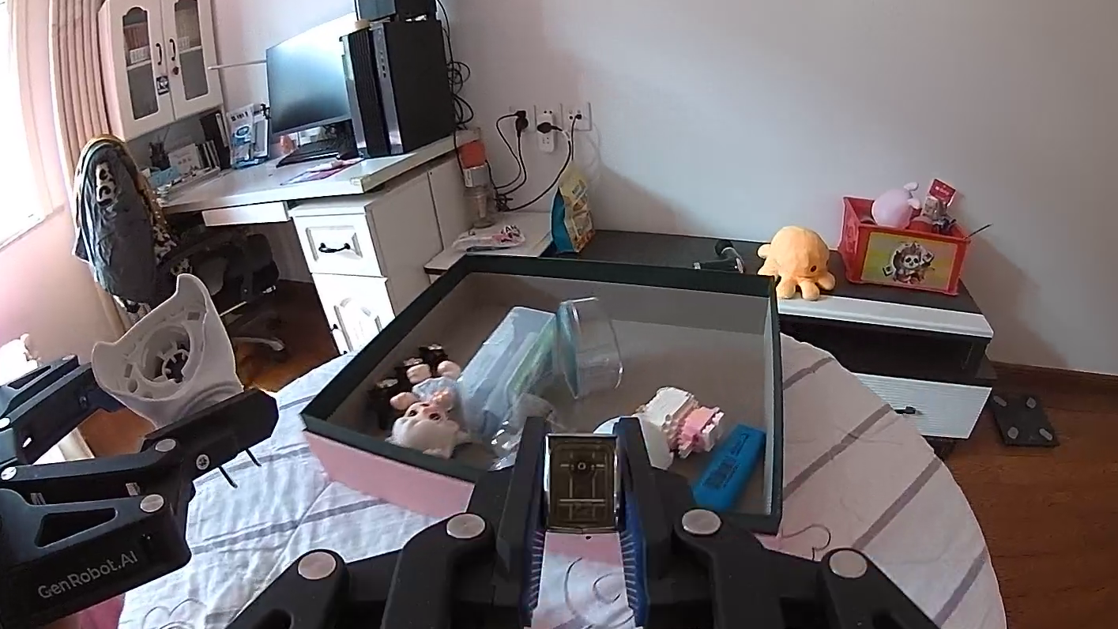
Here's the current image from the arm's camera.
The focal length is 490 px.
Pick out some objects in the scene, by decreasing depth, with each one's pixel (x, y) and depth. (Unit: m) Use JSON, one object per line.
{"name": "clear plastic container", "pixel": [480, 197], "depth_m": 1.409}
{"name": "computer monitor", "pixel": [306, 77], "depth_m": 1.342}
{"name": "black computer tower", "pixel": [400, 98], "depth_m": 1.120}
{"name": "plush doll", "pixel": [799, 257], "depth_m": 1.019}
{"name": "plush doll", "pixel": [895, 209], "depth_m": 0.992}
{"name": "red toy box", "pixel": [916, 258], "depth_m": 0.981}
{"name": "clear plastic container", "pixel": [589, 361], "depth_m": 0.334}

